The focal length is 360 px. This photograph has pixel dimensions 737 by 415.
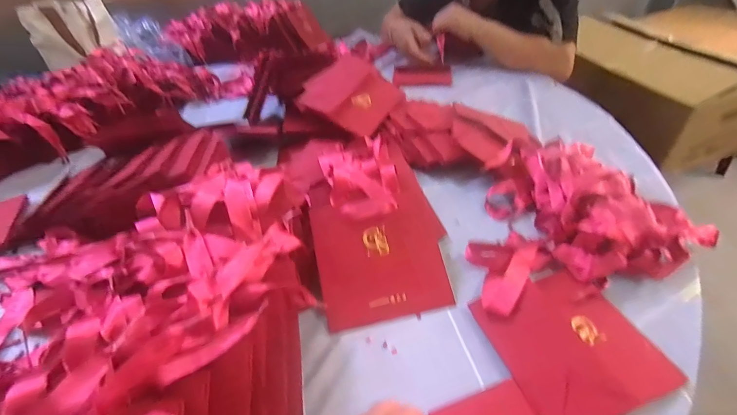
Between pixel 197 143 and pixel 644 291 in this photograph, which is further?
pixel 197 143

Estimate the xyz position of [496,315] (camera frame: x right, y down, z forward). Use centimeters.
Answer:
(12.8, 10.8, 36.1)

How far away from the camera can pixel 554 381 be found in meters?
0.315

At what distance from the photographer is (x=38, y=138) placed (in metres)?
0.640

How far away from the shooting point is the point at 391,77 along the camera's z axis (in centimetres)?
94.6

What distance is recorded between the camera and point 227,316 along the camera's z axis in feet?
0.985

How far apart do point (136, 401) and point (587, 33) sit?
169.1cm

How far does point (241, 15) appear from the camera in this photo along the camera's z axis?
108.0 centimetres

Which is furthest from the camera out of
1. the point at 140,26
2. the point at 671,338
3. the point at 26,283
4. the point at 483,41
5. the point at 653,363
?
the point at 140,26

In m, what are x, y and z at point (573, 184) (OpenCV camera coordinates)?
(0.251, -0.028, 0.444)

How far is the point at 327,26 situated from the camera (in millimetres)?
1458

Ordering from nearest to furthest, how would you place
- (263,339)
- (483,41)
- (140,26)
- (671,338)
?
1. (263,339)
2. (671,338)
3. (483,41)
4. (140,26)

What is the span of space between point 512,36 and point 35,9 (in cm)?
116.4

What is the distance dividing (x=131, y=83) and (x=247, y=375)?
737 millimetres

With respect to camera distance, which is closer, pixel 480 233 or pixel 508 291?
pixel 508 291

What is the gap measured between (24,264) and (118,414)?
323 millimetres

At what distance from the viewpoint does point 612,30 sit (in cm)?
129.5

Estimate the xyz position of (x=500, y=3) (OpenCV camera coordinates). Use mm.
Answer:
(386, -597, 1057)

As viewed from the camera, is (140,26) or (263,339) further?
(140,26)

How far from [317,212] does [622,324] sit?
1.088ft

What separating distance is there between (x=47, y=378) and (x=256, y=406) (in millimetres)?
149

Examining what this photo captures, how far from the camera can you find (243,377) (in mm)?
283

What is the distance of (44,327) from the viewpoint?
0.384 m
